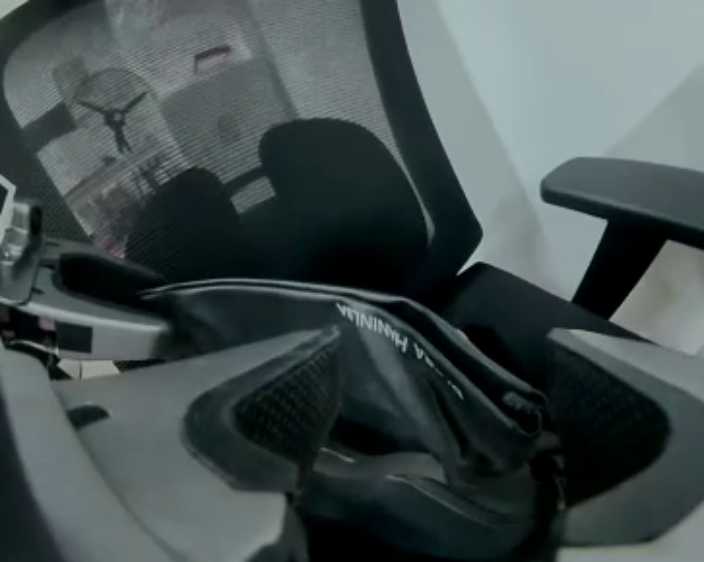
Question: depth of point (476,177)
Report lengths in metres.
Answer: Looks like 0.442 metres.

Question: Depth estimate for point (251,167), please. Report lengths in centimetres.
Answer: Looks like 30.7 centimetres.

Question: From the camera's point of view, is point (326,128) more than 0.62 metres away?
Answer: No.

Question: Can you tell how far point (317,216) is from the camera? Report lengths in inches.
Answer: 13.2 inches, roughly.

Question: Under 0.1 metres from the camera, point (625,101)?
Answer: No.

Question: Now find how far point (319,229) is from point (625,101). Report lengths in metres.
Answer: Just about 0.393 metres.

